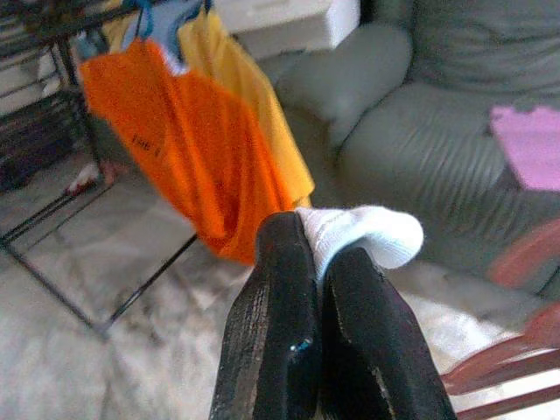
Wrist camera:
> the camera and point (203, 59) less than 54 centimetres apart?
no
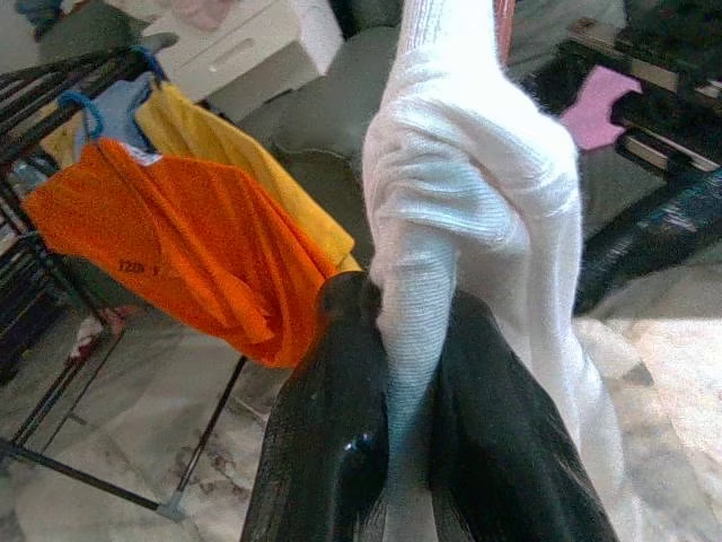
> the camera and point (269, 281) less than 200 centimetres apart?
yes
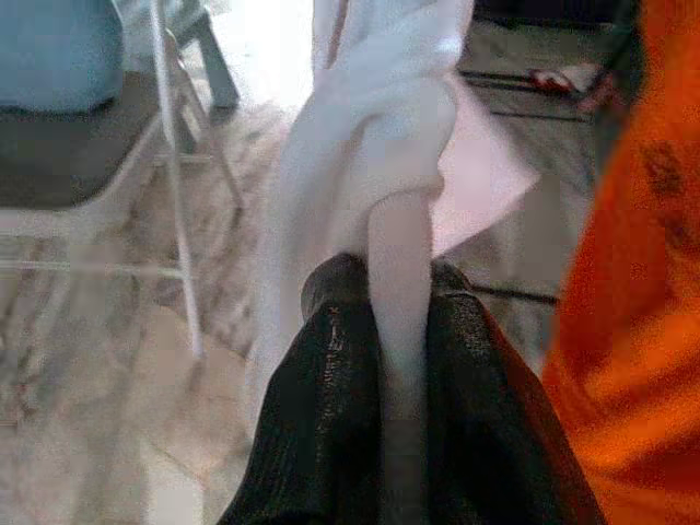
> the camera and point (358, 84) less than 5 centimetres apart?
no
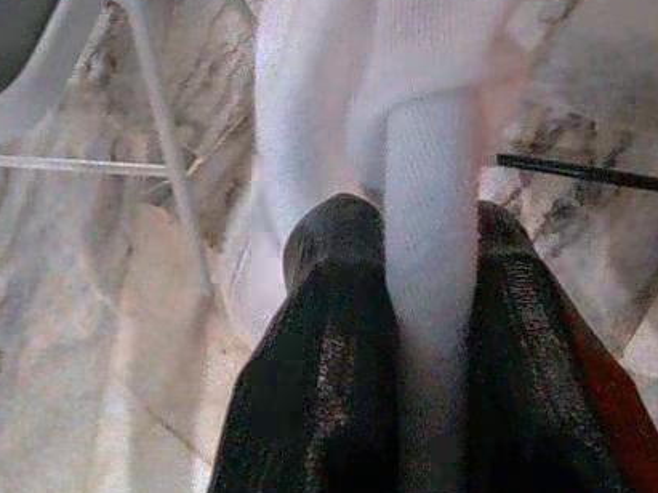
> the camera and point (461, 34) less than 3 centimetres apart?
no
